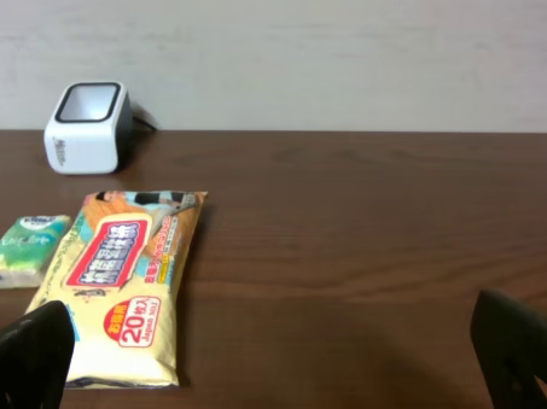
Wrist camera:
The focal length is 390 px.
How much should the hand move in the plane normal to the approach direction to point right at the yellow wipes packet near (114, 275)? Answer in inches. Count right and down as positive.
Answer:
-4.4, 4.1
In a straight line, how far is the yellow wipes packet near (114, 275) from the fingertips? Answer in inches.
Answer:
8.7
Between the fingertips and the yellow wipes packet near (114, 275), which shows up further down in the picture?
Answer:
the fingertips
